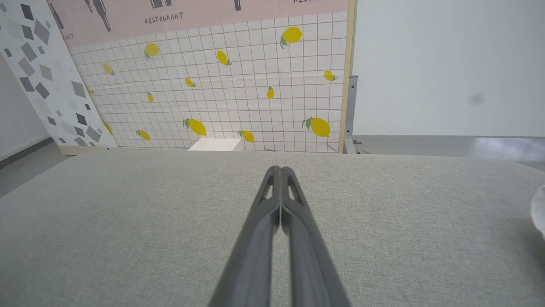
| point (312, 157) depth from viewpoint | 0.400m |
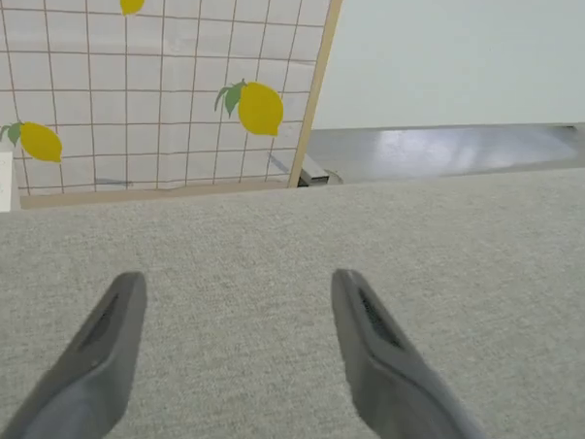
| point (313, 329) depth from viewpoint | 0.177m |
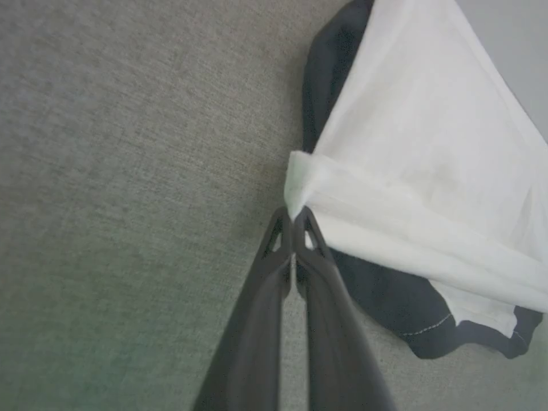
| point (479, 248) depth from viewpoint | 0.199m |
